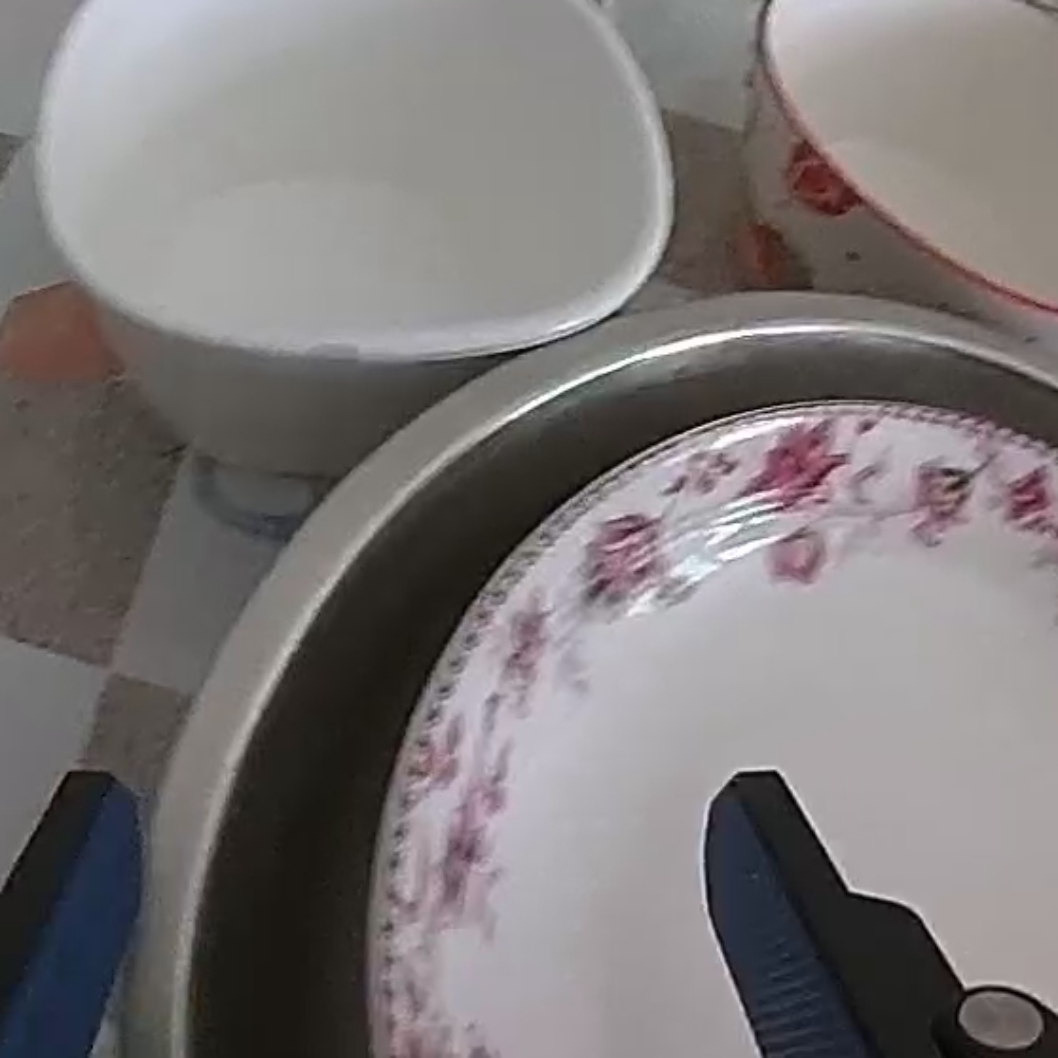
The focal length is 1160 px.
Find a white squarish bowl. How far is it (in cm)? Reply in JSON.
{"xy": [346, 182], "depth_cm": 26.7}
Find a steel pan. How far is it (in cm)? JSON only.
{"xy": [289, 998], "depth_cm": 12.9}
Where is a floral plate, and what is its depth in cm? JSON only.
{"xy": [895, 713], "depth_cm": 18.9}
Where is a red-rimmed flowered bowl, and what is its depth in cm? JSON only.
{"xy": [971, 164], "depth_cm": 27.8}
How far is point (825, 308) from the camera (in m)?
0.193
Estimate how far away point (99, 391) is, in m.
0.236
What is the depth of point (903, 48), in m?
0.260
